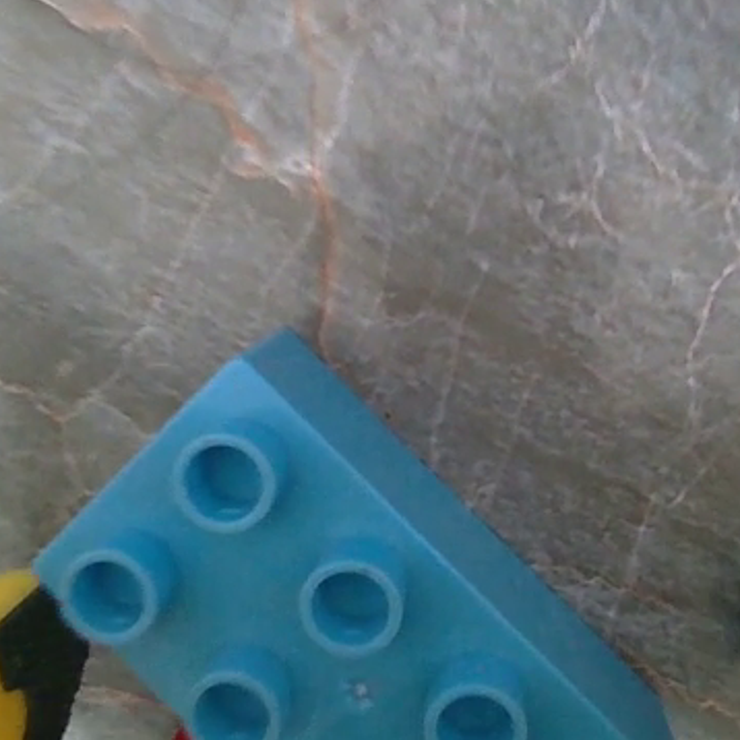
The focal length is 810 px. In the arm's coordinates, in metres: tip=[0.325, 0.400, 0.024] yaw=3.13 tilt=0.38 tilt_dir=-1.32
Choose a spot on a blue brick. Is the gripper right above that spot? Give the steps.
Blue brick: pixel (342, 610)
Going straight down, the gripper lands at: (414, 607)
Gap right in the picture ≈ -0.005 m
Gap up in the picture ≈ 0.008 m
Picture right, in the arm's axes = (cos(yaw), sin(yaw)) = (cos(3.13), sin(3.13)) = (-1.000, 0.012)
Picture up, in the arm's axes = (-sin(yaw), cos(yaw)) = (-0.012, -1.000)
Move = gap right × picture right + gap up × picture up = -0.005 × (-1.000, 0.012) + 0.008 × (-0.012, -1.000) = (0.005, -0.008) m
Goal = tip + move = (0.325, 0.400) + (0.005, -0.008) = (0.330, 0.392) m
Length of the move = √(0.005² + (-0.008)²) = 0.009 m
Lined up (within 0.02 m)? 0.009 < 0.02, so yes
